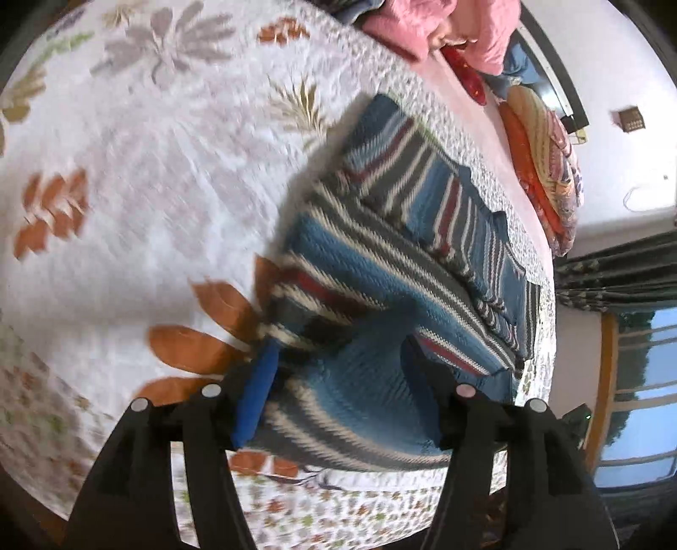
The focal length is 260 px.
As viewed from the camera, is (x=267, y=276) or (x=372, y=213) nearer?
(x=267, y=276)

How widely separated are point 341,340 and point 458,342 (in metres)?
0.177

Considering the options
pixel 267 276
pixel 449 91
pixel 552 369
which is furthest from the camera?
pixel 552 369

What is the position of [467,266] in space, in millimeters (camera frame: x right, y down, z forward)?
(145, -13, 270)

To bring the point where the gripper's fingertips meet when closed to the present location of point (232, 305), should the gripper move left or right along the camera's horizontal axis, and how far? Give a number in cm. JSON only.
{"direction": "left", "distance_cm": 6.7}

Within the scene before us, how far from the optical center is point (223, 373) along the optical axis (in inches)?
5.68

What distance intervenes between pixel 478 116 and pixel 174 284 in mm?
844

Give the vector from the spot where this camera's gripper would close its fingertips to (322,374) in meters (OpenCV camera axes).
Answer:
(-0.010, 0.024, 0.022)

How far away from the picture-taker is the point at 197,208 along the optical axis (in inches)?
5.83

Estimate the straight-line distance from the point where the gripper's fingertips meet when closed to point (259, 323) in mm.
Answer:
62

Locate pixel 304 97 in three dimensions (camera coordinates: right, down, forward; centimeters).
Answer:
(-3.6, -18.5, 21.8)

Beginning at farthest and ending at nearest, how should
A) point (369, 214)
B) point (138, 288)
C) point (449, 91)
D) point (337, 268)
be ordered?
point (449, 91)
point (369, 214)
point (337, 268)
point (138, 288)

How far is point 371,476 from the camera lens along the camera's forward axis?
19.4 centimetres

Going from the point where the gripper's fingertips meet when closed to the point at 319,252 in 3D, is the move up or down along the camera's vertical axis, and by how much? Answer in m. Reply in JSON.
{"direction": "up", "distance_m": 0.053}

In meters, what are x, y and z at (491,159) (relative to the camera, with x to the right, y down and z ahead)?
(0.392, -0.306, 0.538)

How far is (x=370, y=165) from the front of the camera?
22.1 cm

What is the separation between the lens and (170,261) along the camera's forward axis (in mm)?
134

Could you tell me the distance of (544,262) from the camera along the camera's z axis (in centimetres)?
73.4

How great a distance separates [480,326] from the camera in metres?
0.325

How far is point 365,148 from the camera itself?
22.0 cm

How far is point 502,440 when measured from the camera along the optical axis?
60 millimetres

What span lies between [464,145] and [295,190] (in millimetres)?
404

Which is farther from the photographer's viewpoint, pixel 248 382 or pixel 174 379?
pixel 174 379

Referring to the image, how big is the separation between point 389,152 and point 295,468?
30.0cm

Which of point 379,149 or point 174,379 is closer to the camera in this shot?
point 174,379

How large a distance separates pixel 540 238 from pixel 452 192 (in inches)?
29.25

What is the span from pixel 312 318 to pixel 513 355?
44.3 cm
